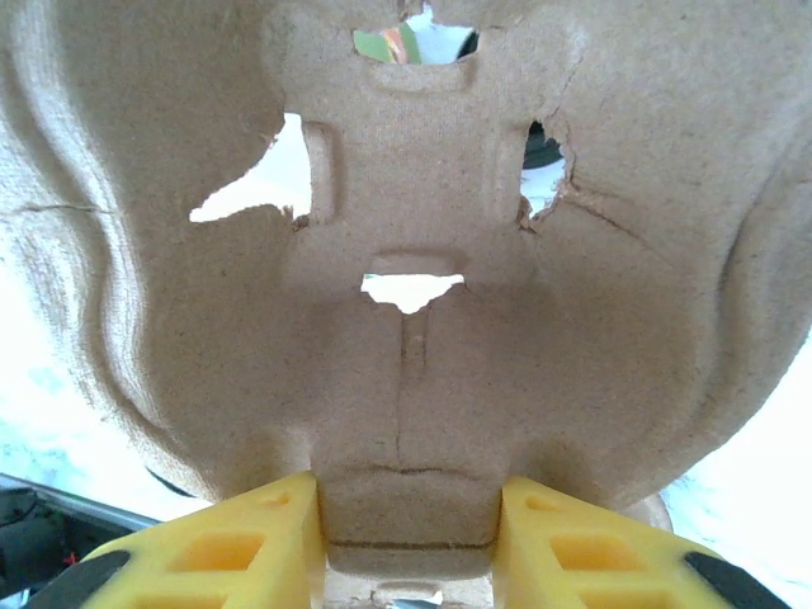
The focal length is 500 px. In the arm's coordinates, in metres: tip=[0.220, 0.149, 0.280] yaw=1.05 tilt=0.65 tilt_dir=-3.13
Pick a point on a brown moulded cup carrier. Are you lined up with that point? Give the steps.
Brown moulded cup carrier: at (419, 190)
Where the gripper would land if lowered vertically: (408, 501)
Gap right in the image: about 0.003 m
Gap up in the image: about 0.058 m
Image right, in the arm's axes = (cos(yaw), sin(yaw)) = (cos(1.05), sin(1.05)) = (0.498, 0.867)
Image up, in the arm's axes = (-sin(yaw), cos(yaw)) = (-0.867, 0.498)
Move = gap right * image right + gap up * image up = 0.003 * (0.498, 0.867) + 0.058 * (-0.867, 0.498) = (-0.049, 0.031) m
New position = tip + move = (0.220, 0.149) + (-0.049, 0.031) = (0.171, 0.180) m
Distance to move = sqrt((-0.049)^2 + 0.031^2) = 0.058 m
Lined up (within 0.02 m)? 0.058 >= 0.02, so no
